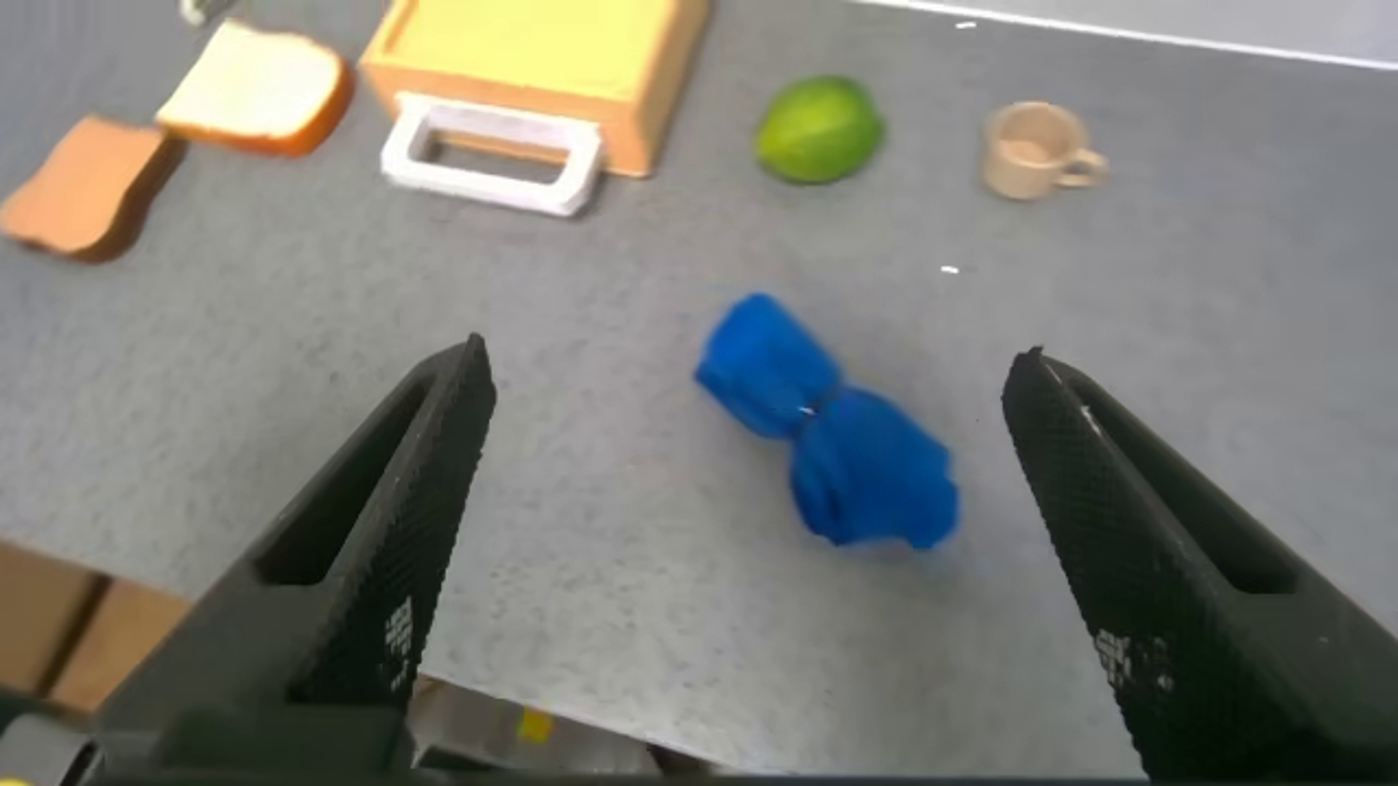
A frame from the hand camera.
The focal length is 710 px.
### Suppose a sheet of paper hides the photo's right half. Would most of the handle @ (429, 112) be hidden?
No

### Pulling a string tight with the handle as the anchor and the green lime as the far end, which way does it stretch in the image, left or right?
Right

